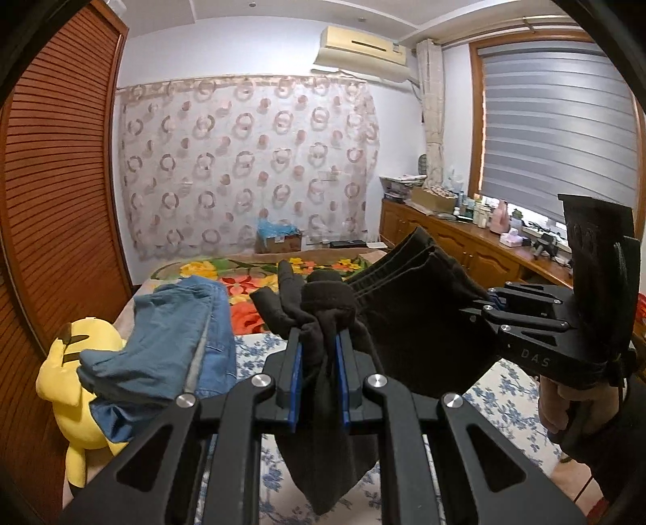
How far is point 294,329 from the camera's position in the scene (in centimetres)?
11.0

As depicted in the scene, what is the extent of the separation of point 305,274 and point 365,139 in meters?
1.47

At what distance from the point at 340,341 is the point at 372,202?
2.37m

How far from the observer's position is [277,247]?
191.6 cm

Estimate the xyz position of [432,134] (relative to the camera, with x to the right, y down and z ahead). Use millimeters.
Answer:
(997, -1207, 1844)

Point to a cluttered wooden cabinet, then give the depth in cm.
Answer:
(464, 242), 144.1 cm

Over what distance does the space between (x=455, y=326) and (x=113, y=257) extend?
1313 mm

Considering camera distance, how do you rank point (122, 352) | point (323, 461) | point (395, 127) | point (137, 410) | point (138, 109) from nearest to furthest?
point (323, 461), point (137, 410), point (122, 352), point (138, 109), point (395, 127)

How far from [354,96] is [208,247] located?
1.87m

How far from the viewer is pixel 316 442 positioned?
9.5cm

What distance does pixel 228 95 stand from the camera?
153.2 centimetres

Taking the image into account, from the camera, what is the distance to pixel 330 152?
1.99 metres

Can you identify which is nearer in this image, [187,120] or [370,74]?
[187,120]

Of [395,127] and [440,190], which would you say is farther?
[395,127]

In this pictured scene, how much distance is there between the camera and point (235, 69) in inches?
56.92

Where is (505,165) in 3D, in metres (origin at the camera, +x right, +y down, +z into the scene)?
(1.419, -0.789, 1.402)

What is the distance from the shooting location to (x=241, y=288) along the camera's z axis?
3.788 ft

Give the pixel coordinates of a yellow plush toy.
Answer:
(73, 378)

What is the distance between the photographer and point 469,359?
165 mm

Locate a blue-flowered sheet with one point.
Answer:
(505, 388)
